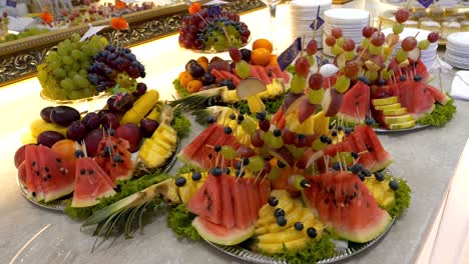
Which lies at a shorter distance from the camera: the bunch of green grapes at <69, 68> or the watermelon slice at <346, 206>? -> watermelon slice
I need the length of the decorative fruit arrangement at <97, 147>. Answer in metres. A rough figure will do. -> 0.40
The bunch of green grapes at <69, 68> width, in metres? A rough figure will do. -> 0.15
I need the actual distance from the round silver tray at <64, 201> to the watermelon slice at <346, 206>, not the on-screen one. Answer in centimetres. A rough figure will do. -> 60
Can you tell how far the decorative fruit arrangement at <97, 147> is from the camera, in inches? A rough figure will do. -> 55
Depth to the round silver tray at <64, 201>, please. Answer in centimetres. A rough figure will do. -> 131
